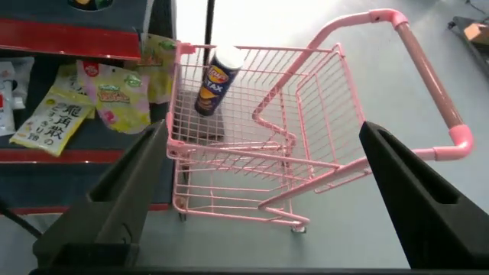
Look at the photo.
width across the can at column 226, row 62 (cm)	6.1
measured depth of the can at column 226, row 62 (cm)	53.8
